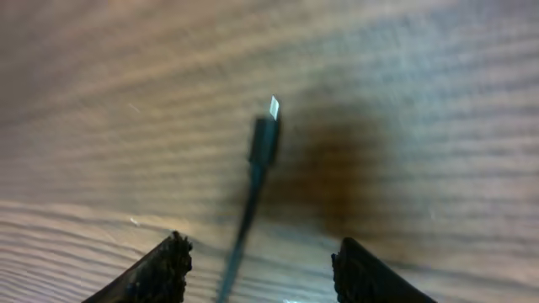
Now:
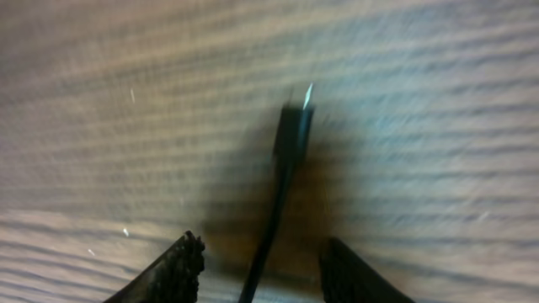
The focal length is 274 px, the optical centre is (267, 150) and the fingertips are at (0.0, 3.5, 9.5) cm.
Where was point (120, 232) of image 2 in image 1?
[132, 223]
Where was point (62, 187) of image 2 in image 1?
[85, 185]
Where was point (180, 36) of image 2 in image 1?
[182, 51]
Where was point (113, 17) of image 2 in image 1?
[118, 37]
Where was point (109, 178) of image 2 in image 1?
[121, 177]
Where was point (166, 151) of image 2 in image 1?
[169, 155]
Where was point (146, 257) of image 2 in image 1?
[153, 243]
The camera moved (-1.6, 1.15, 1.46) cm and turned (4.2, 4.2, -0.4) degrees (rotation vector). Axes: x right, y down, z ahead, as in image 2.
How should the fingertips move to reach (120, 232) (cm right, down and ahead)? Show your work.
Same point in image 1: (132, 223)
Lens distortion: small
Without the rotation = (132, 223) rotated by (-4.2, -4.2, 0.4) degrees = (102, 247)
Disparity in x = 102 - 120 = -18 px
Pixels from centre = 102 - 267 = -165 px
Depth = (focal length * move right - pixels from centre * move ahead) / disparity = (274 * (-1.6) - (-165) * 1.46) / (-18) = (-438.4 - (-240.9)) / (-18) = -197.5 / (-18) = 11.0 cm
Right of the camera = (x - centre x) * depth / focal length = (120 - 267) * 11.0 / 274 = -5.9 cm
Down from the camera = (y - centre y) * depth / focal length = (232 - 150) * 11.0 / 274 = 3.3 cm
From the fingertips = (right, down, depth) - fingertips = (-5.9, 3.3, 11.0) - (0.0, 3.5, 9.5) = (-5.9, -0.2, 1.5) cm
If I closed now, would that point be between the fingertips? no
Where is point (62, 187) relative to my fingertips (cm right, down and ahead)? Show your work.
Same point in image 1: (85, 185)
Lens distortion: small
Without the rotation = (85, 185) rotated by (-4.2, -4.2, 0.4) degrees = (52, 207)
Disparity in y = 207 - 187 = 20 px
Pixels from centre = 207 - 150 = 57 px
Depth = (focal length * move down - pixels from centre * move ahead) / disparity = (274 * 1.15 - 57 * 1.46) / 20 = (315.1 - 83.22) / 20 = 231.88 / 20 = 11.6 cm
Right of the camera = (x - centre x) * depth / focal length = (62 - 267) * 11.6 / 274 = -8.7 cm
Down from the camera = (y - centre y) * depth / focal length = (187 - 150) * 11.6 / 274 = 1.6 cm
From the fingertips = (right, down, depth) - fingertips = (-8.7, 1.6, 11.6) - (0.0, 3.5, 9.5) = (-8.7, -1.9, 2.1) cm
If I closed now, would that point be between the fingertips? no
